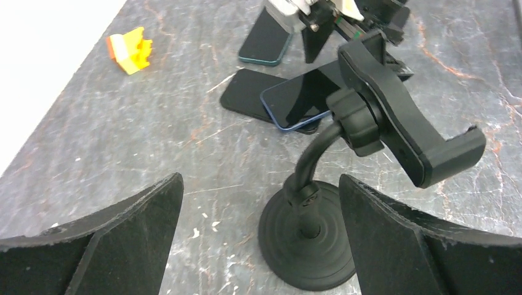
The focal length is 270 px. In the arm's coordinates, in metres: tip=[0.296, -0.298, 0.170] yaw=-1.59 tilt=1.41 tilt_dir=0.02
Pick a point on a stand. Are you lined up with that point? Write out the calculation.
Stand: pixel (379, 118)
Going straight down, the gripper lands at: (296, 235)
Error right in the picture ≈ 0.059 m
Error up in the picture ≈ 0.007 m
Picture right, in the arm's axes = (cos(yaw), sin(yaw)) = (cos(-1.59), sin(-1.59)) = (-0.019, -1.000)
Picture up, in the arm's axes = (-sin(yaw), cos(yaw)) = (1.000, -0.019)
Move = error right * picture right + error up * picture up = 0.059 * (-0.019, -1.000) + 0.007 * (1.000, -0.019) = (0.006, -0.059) m
New position = tip + move = (0.296, -0.298) + (0.006, -0.059) = (0.302, -0.357) m
Distance to move = sqrt(0.006^2 + (-0.059)^2) = 0.059 m
Lined up (within 0.02 m)? 0.059 >= 0.02, so no
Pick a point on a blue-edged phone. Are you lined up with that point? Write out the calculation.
Blue-edged phone: pixel (294, 99)
Going straight down, the gripper lands at: (296, 235)
Error right in the picture ≈ 0.011 m
Error up in the picture ≈ 0.168 m
Picture right, in the arm's axes = (cos(yaw), sin(yaw)) = (cos(-1.59), sin(-1.59)) = (-0.019, -1.000)
Picture up, in the arm's axes = (-sin(yaw), cos(yaw)) = (1.000, -0.019)
Move = error right * picture right + error up * picture up = 0.011 * (-0.019, -1.000) + 0.168 * (1.000, -0.019) = (0.168, -0.014) m
New position = tip + move = (0.296, -0.298) + (0.168, -0.014) = (0.464, -0.312) m
Distance to move = sqrt(0.168^2 + (-0.014)^2) = 0.169 m
Lined up (within 0.02 m)? 0.169 >= 0.02, so no
